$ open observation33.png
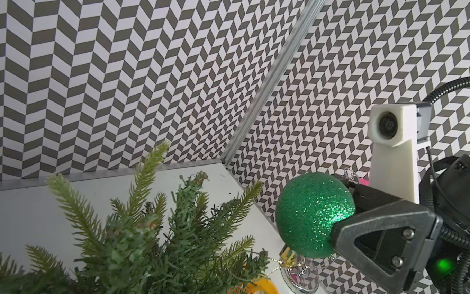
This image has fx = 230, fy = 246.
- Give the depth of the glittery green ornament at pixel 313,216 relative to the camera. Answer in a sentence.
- The camera is 13.5 centimetres from the glittery green ornament at pixel 313,216.
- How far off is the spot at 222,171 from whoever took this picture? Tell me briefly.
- Depth: 93.4 centimetres.
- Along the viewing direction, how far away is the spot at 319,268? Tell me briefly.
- It's roughly 74.5 centimetres from the lens.
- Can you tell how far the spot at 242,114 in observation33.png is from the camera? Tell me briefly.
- Looks like 85.9 centimetres.
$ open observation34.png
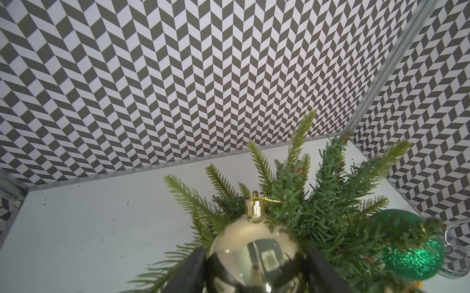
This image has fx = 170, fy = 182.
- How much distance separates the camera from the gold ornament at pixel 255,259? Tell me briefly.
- It's about 7.7 centimetres away.
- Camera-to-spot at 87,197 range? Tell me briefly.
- The spot at 87,197 sits about 51.0 centimetres away.
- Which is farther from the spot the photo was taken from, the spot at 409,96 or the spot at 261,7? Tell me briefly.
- The more distant is the spot at 409,96.
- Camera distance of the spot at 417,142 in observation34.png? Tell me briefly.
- I'd say 56.2 centimetres.
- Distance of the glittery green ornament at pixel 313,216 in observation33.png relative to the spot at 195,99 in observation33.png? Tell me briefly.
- Looks like 58.0 centimetres.
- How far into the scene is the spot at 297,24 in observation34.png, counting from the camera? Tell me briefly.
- Its depth is about 42.5 centimetres.
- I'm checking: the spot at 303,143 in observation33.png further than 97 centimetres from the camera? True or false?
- False
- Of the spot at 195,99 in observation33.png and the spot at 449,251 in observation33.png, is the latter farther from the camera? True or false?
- False
